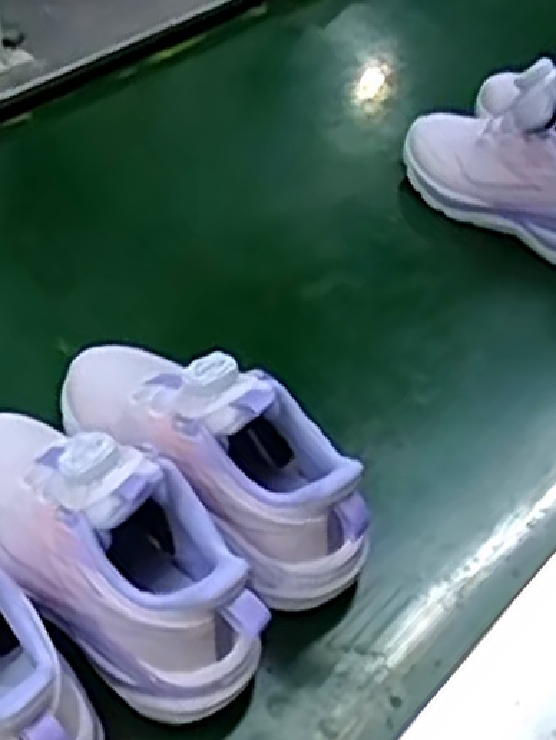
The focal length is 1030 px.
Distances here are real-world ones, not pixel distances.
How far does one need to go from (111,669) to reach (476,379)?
318mm

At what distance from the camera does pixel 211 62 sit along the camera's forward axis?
3.490 feet

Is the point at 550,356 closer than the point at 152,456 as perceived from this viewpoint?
No

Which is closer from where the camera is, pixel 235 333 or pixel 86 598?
pixel 86 598

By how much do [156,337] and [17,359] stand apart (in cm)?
9.5

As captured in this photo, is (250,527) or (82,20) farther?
(82,20)

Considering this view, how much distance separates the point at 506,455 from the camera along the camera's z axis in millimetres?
637

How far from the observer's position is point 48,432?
1.817 feet

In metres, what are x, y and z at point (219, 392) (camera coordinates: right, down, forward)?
(-0.029, 0.011, 0.513)

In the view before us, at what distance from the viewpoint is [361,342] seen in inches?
26.27

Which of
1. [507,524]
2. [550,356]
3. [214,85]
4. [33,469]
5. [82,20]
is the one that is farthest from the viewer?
[214,85]

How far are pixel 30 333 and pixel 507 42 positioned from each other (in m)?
0.788

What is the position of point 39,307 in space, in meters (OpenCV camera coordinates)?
(-0.164, -0.043, 0.702)

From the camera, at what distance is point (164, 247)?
719mm

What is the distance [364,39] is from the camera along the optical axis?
1.161 metres

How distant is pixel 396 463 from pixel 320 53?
25.66 inches

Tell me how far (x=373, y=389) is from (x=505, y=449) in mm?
89

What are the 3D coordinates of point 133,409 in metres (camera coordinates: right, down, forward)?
(-0.077, 0.021, 0.548)

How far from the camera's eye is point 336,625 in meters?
0.536

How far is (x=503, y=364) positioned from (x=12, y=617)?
38.6 centimetres

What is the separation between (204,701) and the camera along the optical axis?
473mm

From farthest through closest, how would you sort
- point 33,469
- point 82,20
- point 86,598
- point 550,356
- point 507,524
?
1. point 82,20
2. point 550,356
3. point 507,524
4. point 33,469
5. point 86,598

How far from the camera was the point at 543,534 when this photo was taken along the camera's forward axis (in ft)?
1.948
